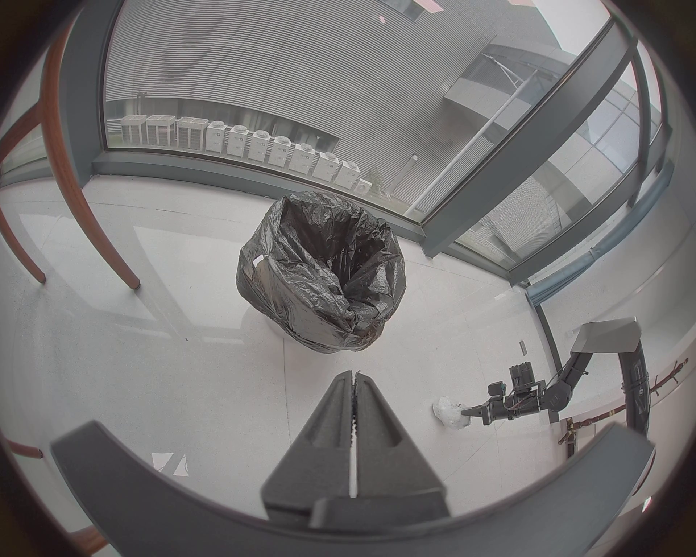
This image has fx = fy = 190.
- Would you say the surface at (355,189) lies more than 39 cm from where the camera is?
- yes
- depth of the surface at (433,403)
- approximately 47.4 cm
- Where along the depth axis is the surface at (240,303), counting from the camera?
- approximately 37.4 cm
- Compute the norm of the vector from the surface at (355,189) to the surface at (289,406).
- approximately 75.1 cm
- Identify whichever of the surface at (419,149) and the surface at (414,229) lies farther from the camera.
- the surface at (414,229)
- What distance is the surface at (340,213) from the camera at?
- approximately 30.9 cm
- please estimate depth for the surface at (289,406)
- approximately 32.0 cm
